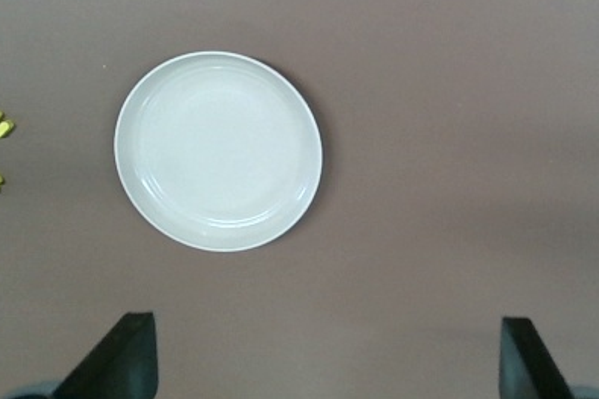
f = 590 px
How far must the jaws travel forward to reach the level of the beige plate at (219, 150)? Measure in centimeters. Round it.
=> 42 centimeters.
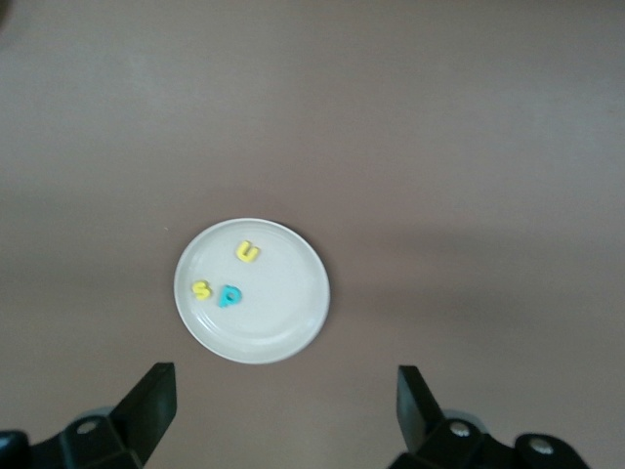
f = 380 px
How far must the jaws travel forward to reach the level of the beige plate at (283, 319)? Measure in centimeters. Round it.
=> 34 centimeters.
